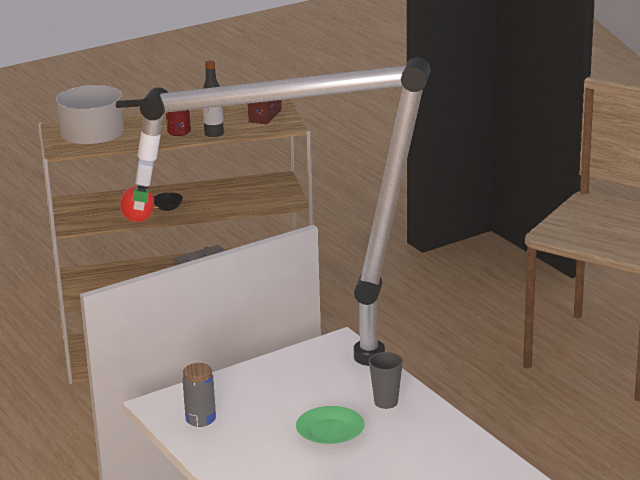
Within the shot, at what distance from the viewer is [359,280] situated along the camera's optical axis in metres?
3.634

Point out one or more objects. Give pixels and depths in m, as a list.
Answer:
- plate [330, 424]: 3.471 m

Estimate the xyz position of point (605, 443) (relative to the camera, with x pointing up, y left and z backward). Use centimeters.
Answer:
(-59.9, -84.0, -462.9)

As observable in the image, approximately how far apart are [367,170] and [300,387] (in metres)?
2.895

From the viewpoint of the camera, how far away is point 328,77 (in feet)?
11.226

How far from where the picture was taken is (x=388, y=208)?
3.518m

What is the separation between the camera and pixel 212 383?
3.453 meters

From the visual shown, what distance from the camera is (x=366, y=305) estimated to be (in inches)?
143.28

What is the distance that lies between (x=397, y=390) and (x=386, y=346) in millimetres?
1648

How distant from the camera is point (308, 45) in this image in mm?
7818

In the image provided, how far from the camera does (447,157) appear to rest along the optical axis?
564.8 centimetres

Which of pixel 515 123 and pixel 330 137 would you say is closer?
pixel 515 123

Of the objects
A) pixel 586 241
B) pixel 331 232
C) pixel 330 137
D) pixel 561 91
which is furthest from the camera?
pixel 330 137

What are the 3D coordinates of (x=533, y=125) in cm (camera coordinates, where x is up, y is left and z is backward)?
(40.1, -74.7, -550.5)

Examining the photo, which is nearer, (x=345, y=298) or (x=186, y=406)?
(x=186, y=406)

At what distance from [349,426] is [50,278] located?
244.4 centimetres

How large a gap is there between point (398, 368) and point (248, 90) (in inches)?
27.49

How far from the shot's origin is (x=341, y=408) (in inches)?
138.01
